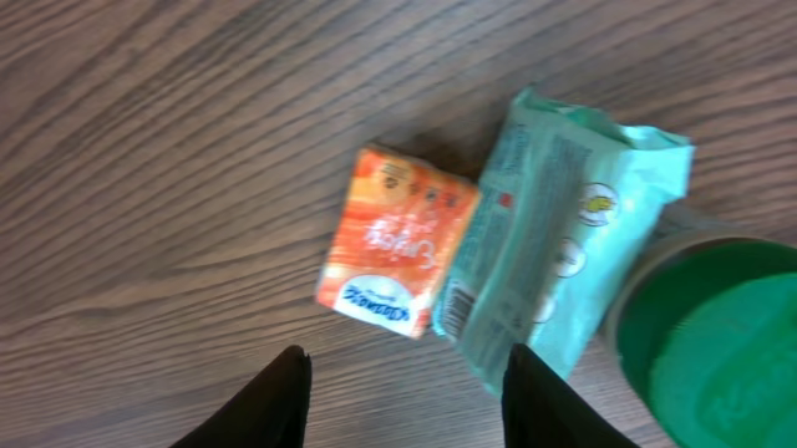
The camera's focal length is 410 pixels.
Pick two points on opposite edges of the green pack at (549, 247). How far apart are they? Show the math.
Real span ≈ 6.0 cm
Endpoints: (475, 216), (621, 278)
Span in the image = √((621 - 475)² + (278 - 216)²) = 159 px
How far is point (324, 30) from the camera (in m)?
0.174
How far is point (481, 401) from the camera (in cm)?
22.1
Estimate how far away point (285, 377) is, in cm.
7.7
